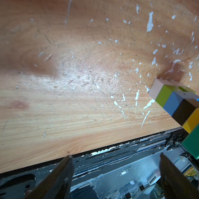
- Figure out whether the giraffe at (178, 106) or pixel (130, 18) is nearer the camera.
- pixel (130, 18)
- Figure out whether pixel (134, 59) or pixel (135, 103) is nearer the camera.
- pixel (134, 59)
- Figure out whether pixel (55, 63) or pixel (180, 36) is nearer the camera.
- pixel (55, 63)
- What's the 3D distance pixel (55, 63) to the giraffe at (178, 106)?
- 16.5 cm
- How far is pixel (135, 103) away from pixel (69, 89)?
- 12.1 cm
